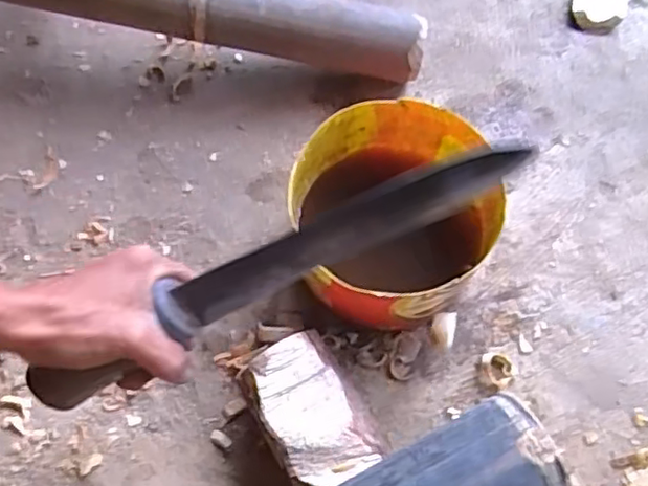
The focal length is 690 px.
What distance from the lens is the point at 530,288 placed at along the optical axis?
547 mm

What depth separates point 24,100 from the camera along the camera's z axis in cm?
60.9

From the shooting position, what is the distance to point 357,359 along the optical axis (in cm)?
52.7

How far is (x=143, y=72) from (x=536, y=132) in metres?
0.353

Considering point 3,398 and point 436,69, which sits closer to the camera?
point 3,398

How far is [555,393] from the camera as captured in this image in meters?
0.516

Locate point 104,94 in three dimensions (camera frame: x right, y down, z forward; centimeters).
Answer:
(-19.3, -13.0, 61.3)

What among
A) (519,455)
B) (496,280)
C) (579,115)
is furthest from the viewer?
(579,115)

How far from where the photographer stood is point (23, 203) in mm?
577

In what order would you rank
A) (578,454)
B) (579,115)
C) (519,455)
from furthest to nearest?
(579,115), (578,454), (519,455)

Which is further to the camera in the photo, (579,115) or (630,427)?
(579,115)

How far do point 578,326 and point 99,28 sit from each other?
48.7cm

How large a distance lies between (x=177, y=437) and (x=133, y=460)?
3.4cm

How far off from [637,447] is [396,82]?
13.81 inches

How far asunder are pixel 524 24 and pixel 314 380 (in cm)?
39.3

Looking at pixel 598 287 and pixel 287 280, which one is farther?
pixel 598 287

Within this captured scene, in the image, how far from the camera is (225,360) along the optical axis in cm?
52.5

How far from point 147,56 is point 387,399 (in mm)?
369

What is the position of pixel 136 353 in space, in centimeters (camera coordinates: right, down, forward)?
(-10.3, 6.1, 38.3)

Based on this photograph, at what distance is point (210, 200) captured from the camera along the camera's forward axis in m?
0.577

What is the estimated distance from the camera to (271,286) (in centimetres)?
40.1

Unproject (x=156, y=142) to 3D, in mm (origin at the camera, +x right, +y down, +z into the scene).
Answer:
(-143, -86, 595)

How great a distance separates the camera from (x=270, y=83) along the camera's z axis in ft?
2.024
